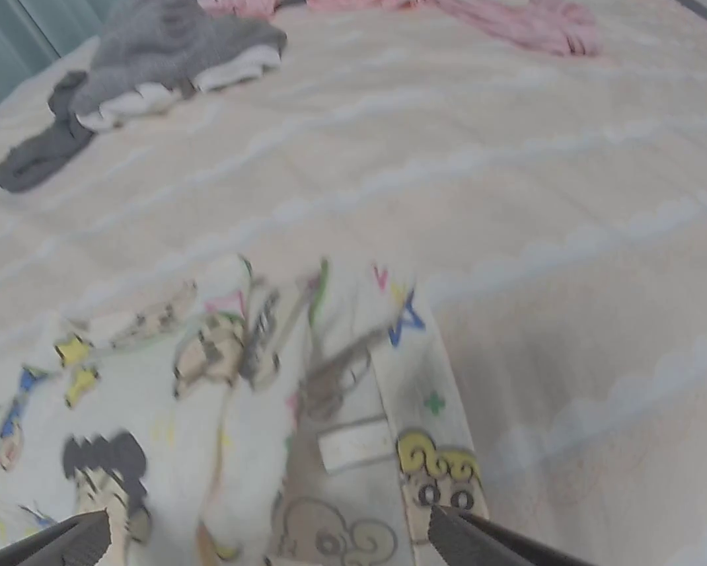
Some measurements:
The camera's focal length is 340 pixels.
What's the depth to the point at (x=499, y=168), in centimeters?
about 21 cm

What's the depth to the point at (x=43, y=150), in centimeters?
about 27 cm

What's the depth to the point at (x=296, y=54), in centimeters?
about 33 cm

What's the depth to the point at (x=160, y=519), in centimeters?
about 7 cm

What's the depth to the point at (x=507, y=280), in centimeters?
about 16 cm

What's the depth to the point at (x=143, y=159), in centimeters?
about 26 cm

